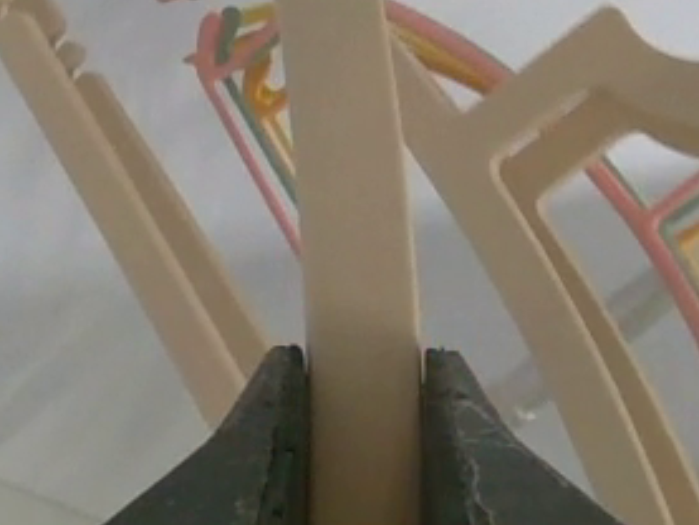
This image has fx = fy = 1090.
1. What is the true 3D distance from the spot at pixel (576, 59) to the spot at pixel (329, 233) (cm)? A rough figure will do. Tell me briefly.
17 centimeters or so.
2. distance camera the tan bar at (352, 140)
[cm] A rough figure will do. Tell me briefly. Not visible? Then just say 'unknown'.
15 centimeters, roughly.
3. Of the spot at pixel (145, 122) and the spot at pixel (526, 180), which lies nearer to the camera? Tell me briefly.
Going with the spot at pixel (526, 180).
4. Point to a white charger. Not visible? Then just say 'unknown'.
unknown
